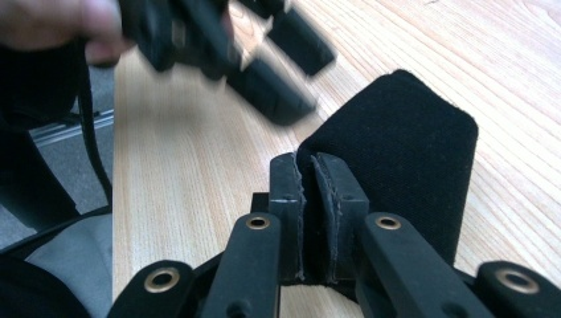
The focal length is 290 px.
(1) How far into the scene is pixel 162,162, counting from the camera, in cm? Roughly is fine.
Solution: about 18 centimetres
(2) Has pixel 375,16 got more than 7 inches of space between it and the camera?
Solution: yes
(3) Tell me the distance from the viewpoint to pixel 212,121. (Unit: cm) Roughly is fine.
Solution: about 20 centimetres
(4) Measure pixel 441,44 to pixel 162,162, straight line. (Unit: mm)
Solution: about 229 millimetres
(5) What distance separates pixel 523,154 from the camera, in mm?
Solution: about 158 millimetres
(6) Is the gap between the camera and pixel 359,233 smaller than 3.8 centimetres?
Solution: no
